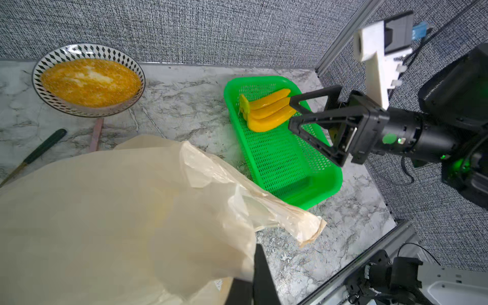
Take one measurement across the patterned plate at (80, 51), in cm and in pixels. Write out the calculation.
Physical size ≈ 18.3 cm
Opposite edges: (88, 43), (88, 117)
Size in the image = 117 - 43 = 74 px
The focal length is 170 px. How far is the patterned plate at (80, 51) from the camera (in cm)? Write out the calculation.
Distance from the camera = focal length * physical size / size in the image = 170 * 18.3 / 74 = 42.0 cm
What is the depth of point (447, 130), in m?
0.207
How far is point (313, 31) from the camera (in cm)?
65.5
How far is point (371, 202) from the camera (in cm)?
62.7
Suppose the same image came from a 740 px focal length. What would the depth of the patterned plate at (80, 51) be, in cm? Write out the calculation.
Distance from the camera = focal length * physical size / size in the image = 740 * 18.3 / 74 = 183.0 cm
